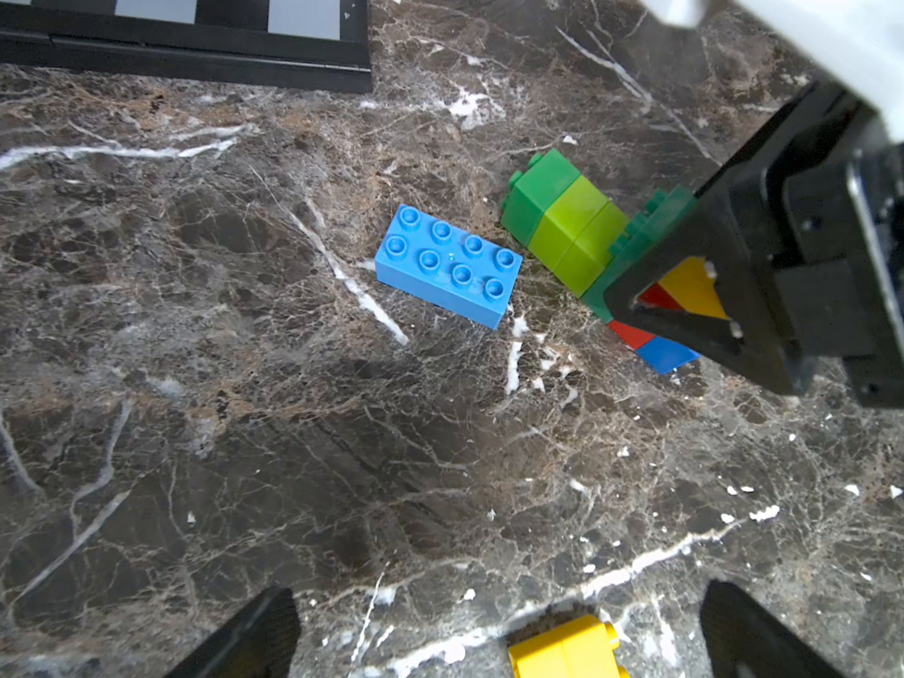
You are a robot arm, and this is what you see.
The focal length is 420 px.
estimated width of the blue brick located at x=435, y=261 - 3.5cm.
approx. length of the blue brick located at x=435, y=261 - 6.1cm.
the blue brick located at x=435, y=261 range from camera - 19.3cm.
